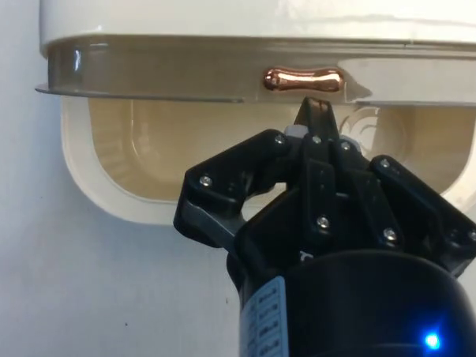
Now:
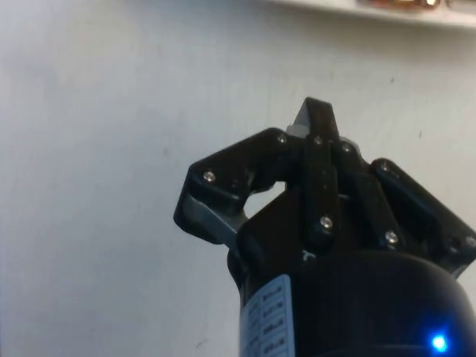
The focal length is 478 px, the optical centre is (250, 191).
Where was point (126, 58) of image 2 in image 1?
[98, 252]
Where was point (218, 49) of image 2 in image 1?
[173, 239]
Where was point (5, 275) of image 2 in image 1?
out of view
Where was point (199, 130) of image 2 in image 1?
[162, 305]
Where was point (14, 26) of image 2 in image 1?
[5, 236]
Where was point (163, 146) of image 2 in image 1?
[131, 321]
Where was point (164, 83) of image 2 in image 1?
[130, 269]
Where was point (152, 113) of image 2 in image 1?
[121, 294]
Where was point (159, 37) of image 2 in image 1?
[124, 234]
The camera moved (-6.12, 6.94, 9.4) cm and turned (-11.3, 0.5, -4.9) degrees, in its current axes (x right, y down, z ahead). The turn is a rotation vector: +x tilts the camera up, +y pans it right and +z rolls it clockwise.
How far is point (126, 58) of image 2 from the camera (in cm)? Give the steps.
Match in image 1: (98, 252)
Lens distortion: small
Without the rotation = (98, 252) rotated by (11.3, -0.5, 4.9) degrees = (93, 144)
Disparity in y = 144 − 58 = 86 px
Pixels from centre = 144 − 191 = -47 px
Depth = (focal length × move down − pixels from centre × move ahead) / disparity = (478 × 6.94 − (-47) × 9.4) / 86 = (3317.32 − (-441.8)) / 86 = 3759.12 / 86 = 43.7 cm
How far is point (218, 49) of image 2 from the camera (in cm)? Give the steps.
Match in image 1: (173, 239)
Lens distortion: small
Without the rotation = (173, 239) rotated by (11.3, -0.5, 4.9) degrees = (169, 138)
Disparity in y = 138 − 49 = 89 px
Pixels from centre = 138 − 191 = -53 px
Depth = (focal length × move down − pixels from centre × move ahead) / disparity = (478 × 6.94 − (-53) × 9.4) / 89 = (3317.32 − (-498.2)) / 89 = 3815.52 / 89 = 42.9 cm
